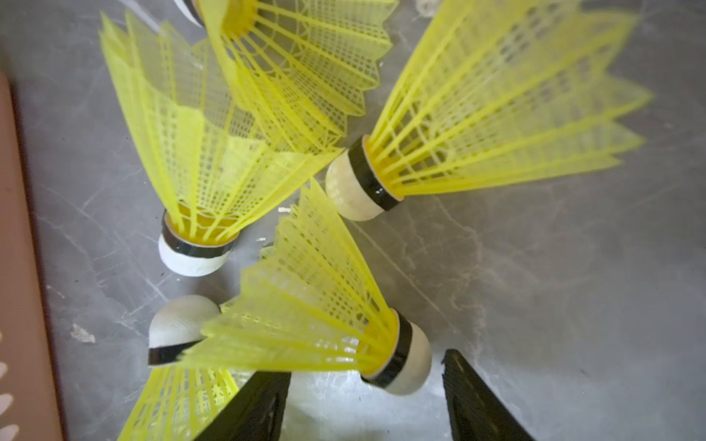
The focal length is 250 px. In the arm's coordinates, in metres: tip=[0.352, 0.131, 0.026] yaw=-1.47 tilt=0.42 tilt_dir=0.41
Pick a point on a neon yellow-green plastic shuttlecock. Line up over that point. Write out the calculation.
Neon yellow-green plastic shuttlecock: at (182, 398)
Where the gripper would land: (368, 337)
Offset right in the picture ≈ -0.070 m
Offset up in the picture ≈ -0.014 m
Picture right, in the arm's axes = (cos(yaw), sin(yaw)) = (cos(-1.47), sin(-1.47)) = (0.101, -0.995)
Picture up, in the arm's axes = (-sin(yaw), cos(yaw)) = (0.995, 0.101)
Move = offset right × picture right + offset up × picture up = -0.070 × (0.101, -0.995) + (-0.014) × (0.995, 0.101) = (-0.021, 0.068) m
New position = tip + move = (0.352, 0.131) + (-0.021, 0.068) = (0.331, 0.199) m
Length of the move = √((-0.021)² + 0.068²) = 0.071 m
Lined up before moving (within 0.02 m)? 0.071 ≥ 0.02, so no
